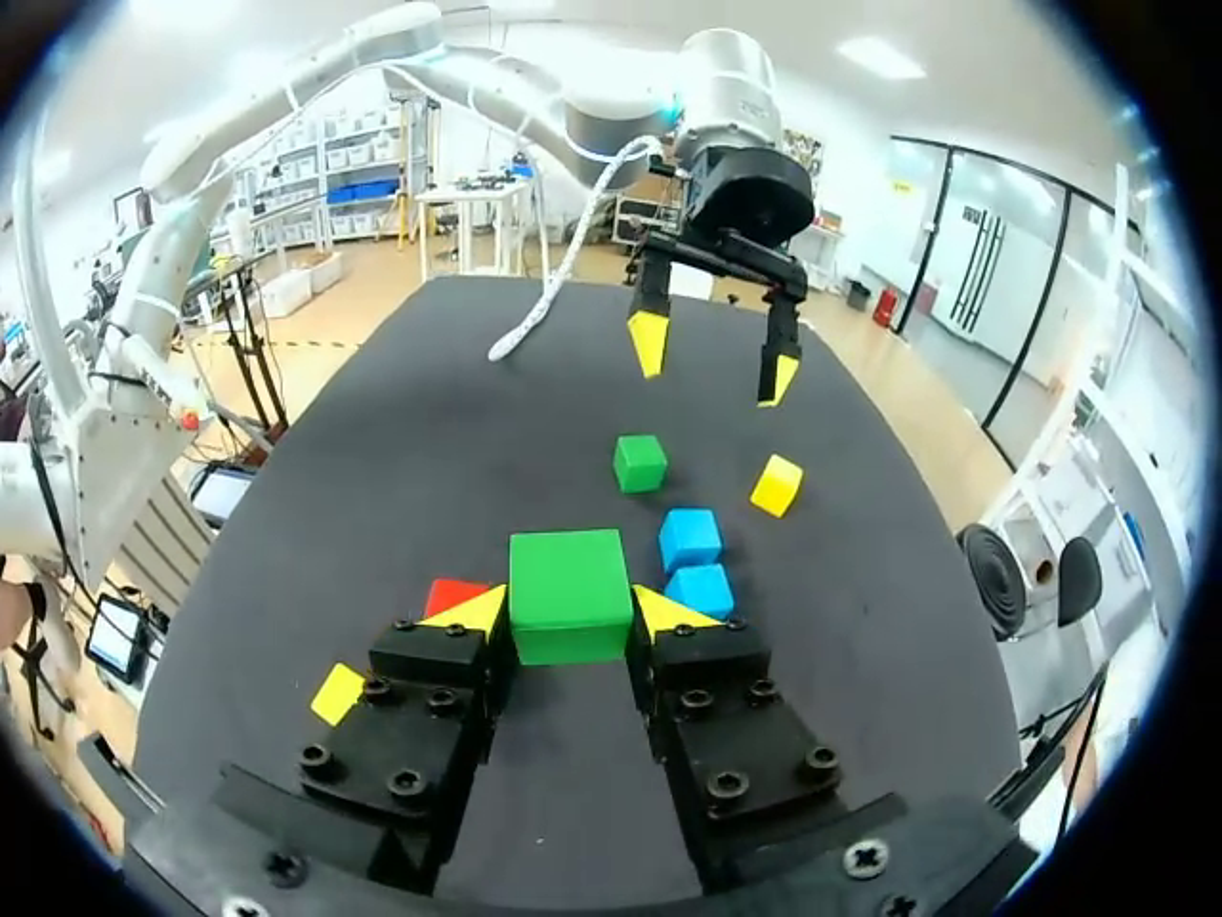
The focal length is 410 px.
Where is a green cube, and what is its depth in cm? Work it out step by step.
Pixel: (569, 600)
Edge pixels: (509, 600), (630, 595)
Size in pixels = √((630 - 509)² + (600 - 595)²) = 121 px
Real size ≈ 3.0 cm
Distance = focal length · real size / size in pixels = 410 · 3.0 / 121 = 10.2 cm
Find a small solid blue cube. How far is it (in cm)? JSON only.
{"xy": [697, 587], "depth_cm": 21.1}
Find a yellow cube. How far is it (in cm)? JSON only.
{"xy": [778, 486], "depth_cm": 28.6}
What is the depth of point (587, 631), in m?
0.090
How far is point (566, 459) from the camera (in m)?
0.320
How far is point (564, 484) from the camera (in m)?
0.301
